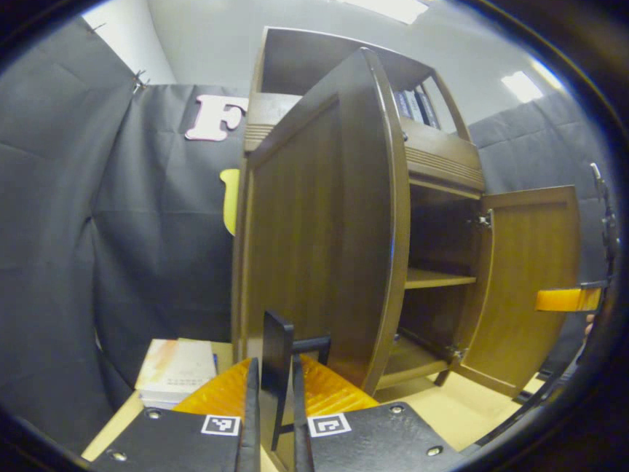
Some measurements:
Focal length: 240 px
The spot at (445, 154) and the spot at (148, 210) differ in depth, and the closer of them is the spot at (445, 154).
Looking at the spot at (174, 158) and the spot at (205, 379), what sits nearer the lens is the spot at (205, 379).
The camera sees the spot at (428, 366) at a depth of 51.1 centimetres.
Of the spot at (324, 390) and the spot at (174, 249), the one with the larger depth is the spot at (174, 249).
